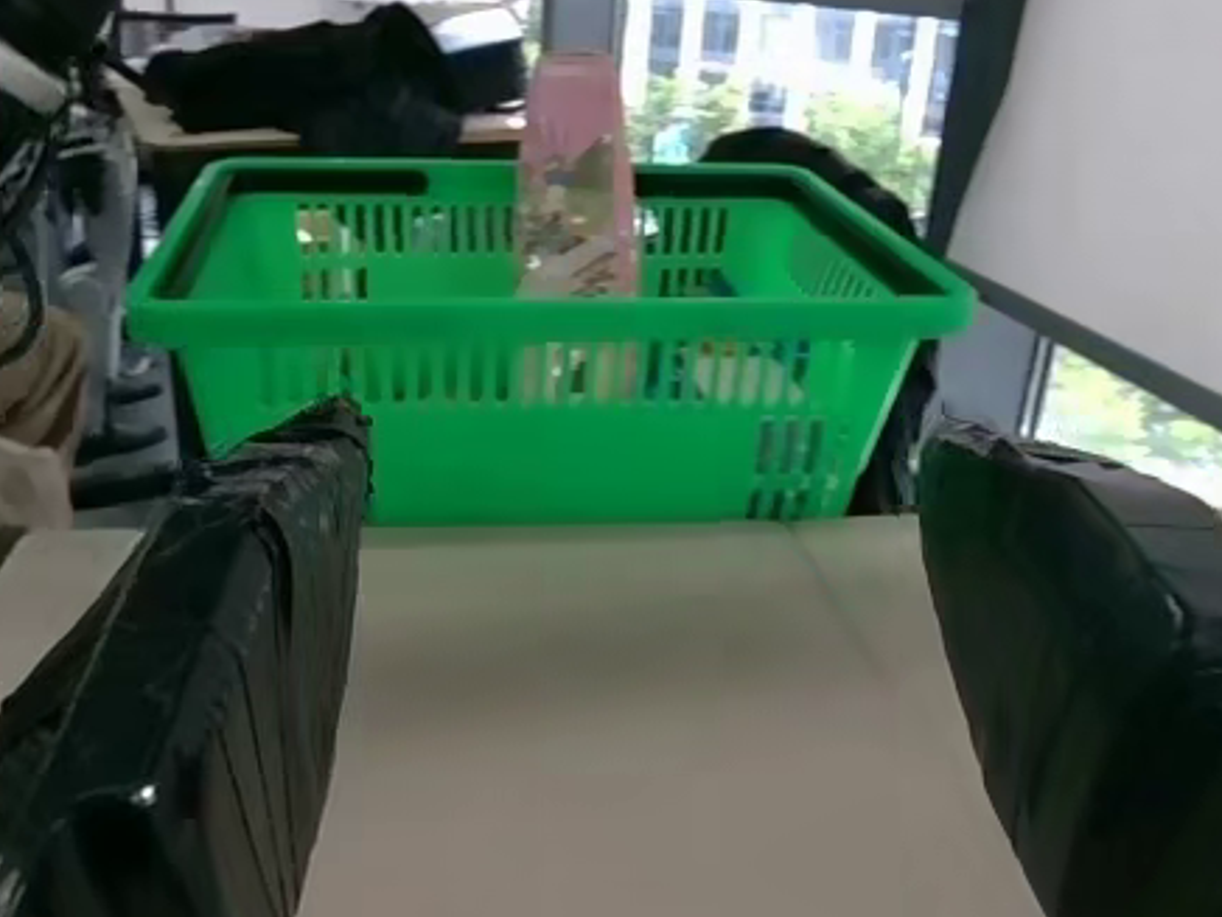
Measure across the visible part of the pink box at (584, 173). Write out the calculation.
Real size ≈ 6.5 cm
Edge pixels: (519, 173), (632, 173)
Size in pixels = 632 - 519 = 113 px
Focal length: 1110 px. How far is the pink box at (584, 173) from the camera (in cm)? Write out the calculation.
Depth = focal length * real size / size in pixels = 1110 * 6.5 / 113 = 63.8 cm
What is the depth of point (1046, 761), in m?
0.075
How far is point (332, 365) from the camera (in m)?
0.525
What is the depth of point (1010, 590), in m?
0.081
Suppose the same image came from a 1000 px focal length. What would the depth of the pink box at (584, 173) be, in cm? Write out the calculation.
Depth = focal length * real size / size in pixels = 1000 * 6.5 / 113 = 57.5 cm
